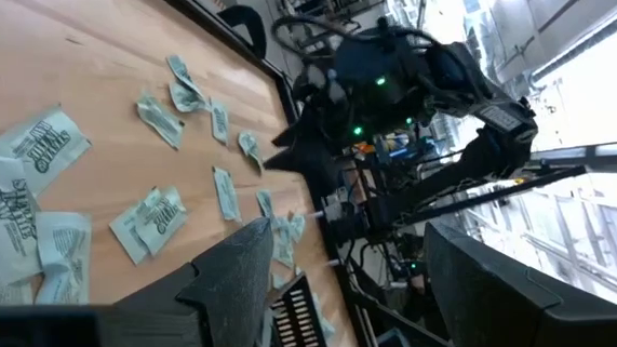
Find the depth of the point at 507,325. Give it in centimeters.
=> 7.0 centimeters
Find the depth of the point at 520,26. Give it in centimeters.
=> 344.0 centimeters
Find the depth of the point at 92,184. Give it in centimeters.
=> 23.7 centimeters
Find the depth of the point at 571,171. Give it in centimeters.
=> 153.6 centimeters
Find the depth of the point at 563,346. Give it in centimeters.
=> 5.5 centimeters
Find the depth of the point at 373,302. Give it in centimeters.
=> 75.0 centimeters
